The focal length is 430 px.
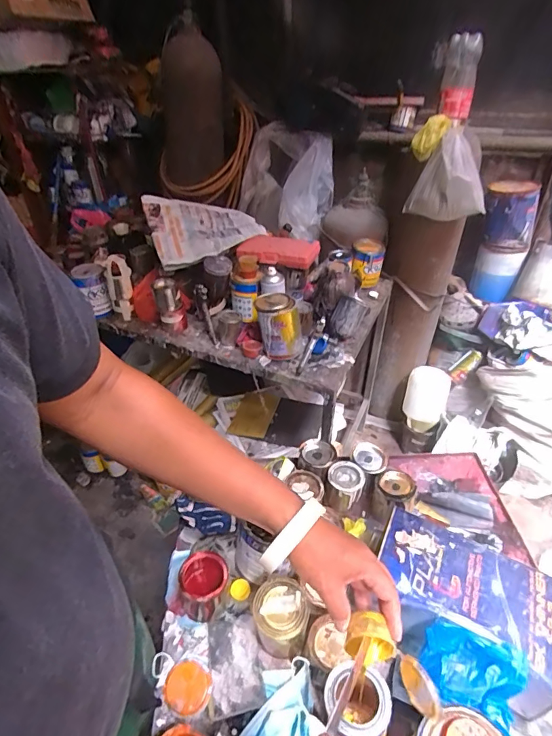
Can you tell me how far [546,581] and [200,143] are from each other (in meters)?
1.711

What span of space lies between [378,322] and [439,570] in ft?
3.787

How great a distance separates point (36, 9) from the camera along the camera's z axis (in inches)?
60.54

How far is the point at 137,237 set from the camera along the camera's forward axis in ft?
4.769

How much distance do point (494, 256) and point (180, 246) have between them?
3.831 feet

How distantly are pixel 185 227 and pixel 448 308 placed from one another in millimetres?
1034

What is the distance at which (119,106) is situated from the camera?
71.39 inches

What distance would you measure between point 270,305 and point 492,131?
1133 millimetres

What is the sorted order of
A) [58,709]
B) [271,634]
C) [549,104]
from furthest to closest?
1. [549,104]
2. [271,634]
3. [58,709]

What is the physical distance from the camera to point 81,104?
1.684 m

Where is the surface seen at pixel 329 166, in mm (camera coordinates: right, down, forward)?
(203, -770, 1638)

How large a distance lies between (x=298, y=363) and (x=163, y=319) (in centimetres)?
40.6

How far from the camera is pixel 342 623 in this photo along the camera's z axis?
44.0cm

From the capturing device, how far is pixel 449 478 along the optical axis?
0.891 m

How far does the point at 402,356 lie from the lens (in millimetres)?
1726

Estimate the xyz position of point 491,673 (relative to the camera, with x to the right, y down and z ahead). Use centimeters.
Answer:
(25.4, 35.9, 50.5)

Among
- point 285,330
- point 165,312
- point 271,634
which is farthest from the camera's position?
point 165,312

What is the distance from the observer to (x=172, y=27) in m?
1.487

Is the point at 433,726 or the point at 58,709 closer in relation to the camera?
the point at 58,709

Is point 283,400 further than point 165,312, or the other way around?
point 283,400

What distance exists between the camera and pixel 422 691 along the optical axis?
38.6cm

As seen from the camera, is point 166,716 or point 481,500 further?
point 481,500

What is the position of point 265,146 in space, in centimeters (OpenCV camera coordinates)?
(-4.1, -87.0, 168.1)
